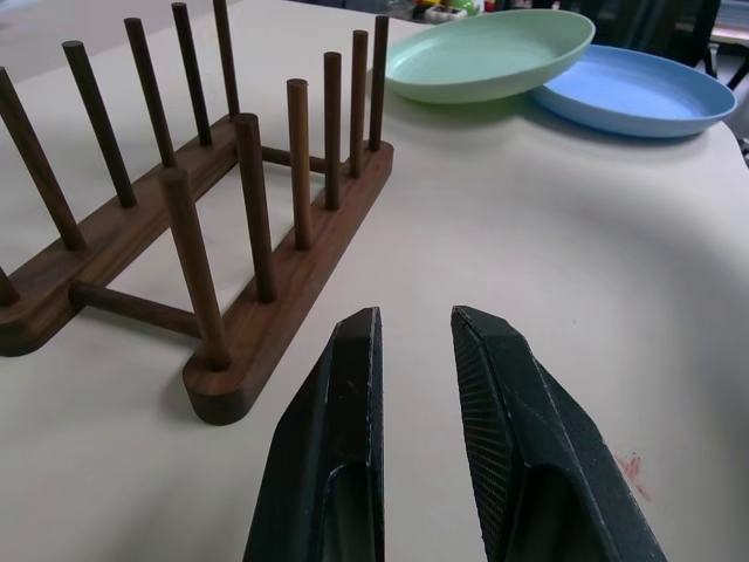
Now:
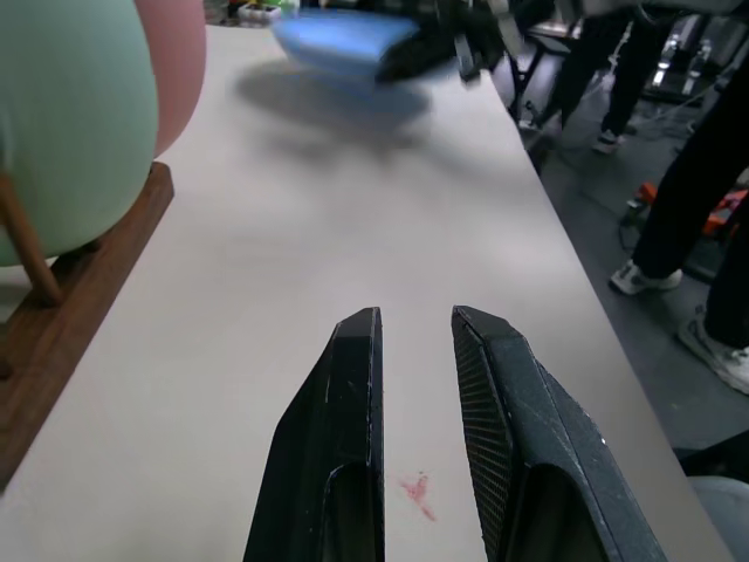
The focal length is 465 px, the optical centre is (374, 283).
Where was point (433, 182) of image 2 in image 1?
[632, 188]
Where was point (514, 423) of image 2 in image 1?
on the gripper
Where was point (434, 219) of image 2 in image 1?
[633, 226]
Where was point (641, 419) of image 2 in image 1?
out of view
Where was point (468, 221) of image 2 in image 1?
[672, 233]
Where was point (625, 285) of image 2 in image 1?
out of view
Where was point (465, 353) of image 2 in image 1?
on the gripper
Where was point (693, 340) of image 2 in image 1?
out of view
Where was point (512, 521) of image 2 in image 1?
on the gripper
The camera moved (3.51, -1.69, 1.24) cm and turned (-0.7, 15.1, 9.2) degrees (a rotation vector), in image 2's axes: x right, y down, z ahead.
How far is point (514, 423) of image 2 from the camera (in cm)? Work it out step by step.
Match in image 1: it moves with the camera, so can't triangulate
Depth ≈ 6.3 cm
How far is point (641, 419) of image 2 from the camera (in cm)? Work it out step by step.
Match in image 1: out of view, so can't triangulate
Depth ≈ 20.9 cm
